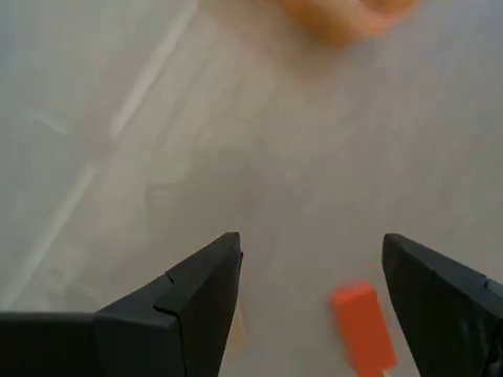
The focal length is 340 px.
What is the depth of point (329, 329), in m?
0.242
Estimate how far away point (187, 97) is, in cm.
21.2
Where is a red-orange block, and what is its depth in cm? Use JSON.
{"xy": [357, 312], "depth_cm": 22.6}
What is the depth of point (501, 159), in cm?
25.7
